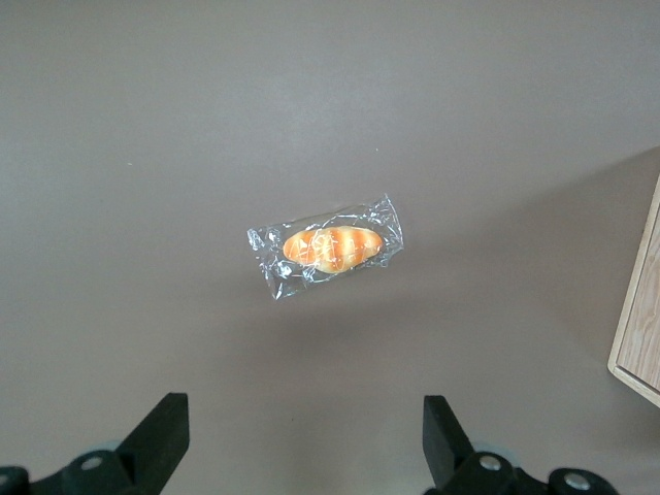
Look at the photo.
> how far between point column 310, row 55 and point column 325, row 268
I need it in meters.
0.279 meters
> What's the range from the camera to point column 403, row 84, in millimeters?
521 millimeters
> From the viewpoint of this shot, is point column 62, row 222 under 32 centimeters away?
no
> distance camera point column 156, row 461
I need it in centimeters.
12.0 centimeters
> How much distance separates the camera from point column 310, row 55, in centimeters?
51.4 centimeters
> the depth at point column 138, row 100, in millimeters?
521 millimeters
